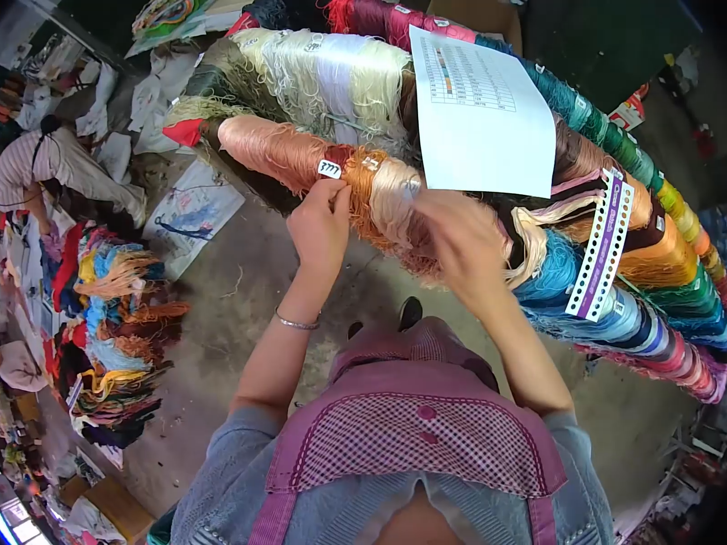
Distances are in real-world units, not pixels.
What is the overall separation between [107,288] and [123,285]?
0.10 metres

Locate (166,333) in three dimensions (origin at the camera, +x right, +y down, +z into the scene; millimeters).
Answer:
(-854, 267, 991)

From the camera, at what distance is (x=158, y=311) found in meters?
0.95

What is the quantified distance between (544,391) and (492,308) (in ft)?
0.49

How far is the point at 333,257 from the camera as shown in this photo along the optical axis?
35.1 cm

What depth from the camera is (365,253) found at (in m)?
1.31

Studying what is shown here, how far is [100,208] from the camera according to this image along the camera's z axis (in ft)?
4.55

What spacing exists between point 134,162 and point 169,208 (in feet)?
1.61

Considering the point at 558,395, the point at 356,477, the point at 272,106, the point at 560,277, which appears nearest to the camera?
the point at 356,477

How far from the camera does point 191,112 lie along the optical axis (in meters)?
0.34

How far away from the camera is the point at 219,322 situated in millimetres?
1388

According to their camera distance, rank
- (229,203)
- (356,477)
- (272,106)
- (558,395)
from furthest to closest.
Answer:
(229,203), (272,106), (558,395), (356,477)

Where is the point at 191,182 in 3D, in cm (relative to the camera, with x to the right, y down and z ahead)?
(-102.0, -54.3, 139.5)

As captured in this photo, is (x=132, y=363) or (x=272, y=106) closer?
(x=272, y=106)

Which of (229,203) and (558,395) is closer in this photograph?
(558,395)

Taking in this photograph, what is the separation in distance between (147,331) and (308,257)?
988 mm

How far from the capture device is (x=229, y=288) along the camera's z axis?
1.34 m

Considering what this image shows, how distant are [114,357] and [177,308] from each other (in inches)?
14.97

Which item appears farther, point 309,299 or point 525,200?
point 525,200

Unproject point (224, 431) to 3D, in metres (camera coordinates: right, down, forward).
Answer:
(-0.157, 0.184, 0.258)

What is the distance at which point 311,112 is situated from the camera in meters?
0.50

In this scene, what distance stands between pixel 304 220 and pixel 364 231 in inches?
9.49

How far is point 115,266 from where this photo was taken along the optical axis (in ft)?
2.58
